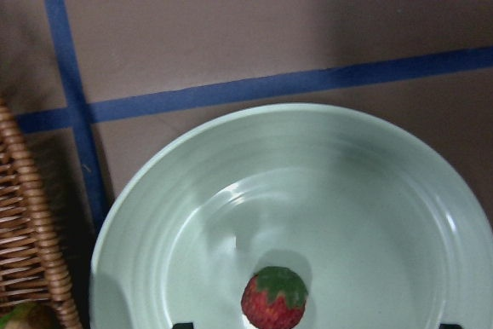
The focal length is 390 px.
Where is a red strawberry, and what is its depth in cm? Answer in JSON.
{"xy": [273, 302], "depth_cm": 20.8}
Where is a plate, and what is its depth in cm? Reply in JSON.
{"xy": [324, 192], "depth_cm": 21.0}
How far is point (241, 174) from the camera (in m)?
0.20
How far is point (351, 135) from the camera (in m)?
0.20
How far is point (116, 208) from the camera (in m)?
0.19
